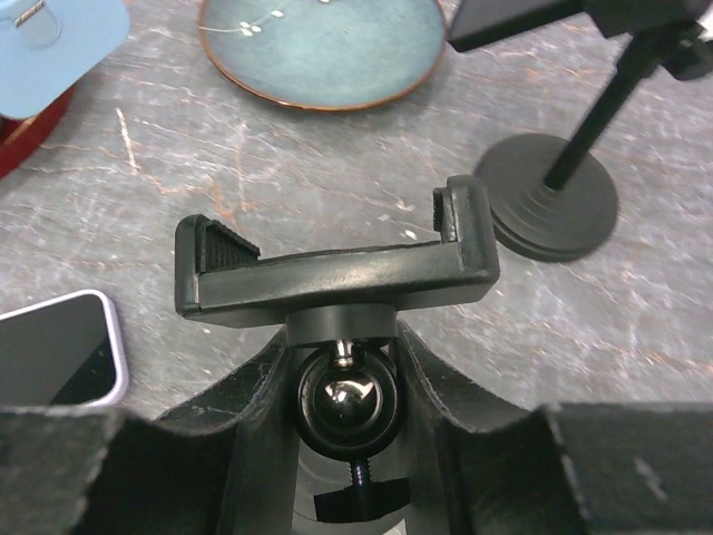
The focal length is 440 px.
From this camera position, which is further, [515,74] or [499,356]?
[515,74]

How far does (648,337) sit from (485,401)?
284 millimetres

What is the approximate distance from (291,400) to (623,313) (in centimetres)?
30.1

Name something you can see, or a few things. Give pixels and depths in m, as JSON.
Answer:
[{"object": "held phone", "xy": [54, 352], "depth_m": 0.255}, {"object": "black phone stand", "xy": [334, 268], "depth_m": 0.102}]

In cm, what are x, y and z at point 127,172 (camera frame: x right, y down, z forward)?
(-17.0, -7.2, 32.4)

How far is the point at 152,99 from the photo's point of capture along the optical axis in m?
0.354

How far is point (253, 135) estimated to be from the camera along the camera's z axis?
1.137 ft

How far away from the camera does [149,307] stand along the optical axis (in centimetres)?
28.2

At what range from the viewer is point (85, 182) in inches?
12.49

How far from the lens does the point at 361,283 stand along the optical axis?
0.329 feet

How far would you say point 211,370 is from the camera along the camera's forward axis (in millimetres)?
268

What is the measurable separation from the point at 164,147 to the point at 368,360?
0.298 metres

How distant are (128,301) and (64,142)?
14.8 centimetres

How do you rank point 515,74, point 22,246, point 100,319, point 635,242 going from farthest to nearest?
1. point 515,74
2. point 635,242
3. point 22,246
4. point 100,319

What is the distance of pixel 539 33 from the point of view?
1.394 ft

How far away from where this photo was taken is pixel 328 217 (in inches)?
12.59

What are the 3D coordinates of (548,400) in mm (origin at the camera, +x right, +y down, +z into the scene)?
(124, 84, 276)

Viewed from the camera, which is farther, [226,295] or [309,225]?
[309,225]
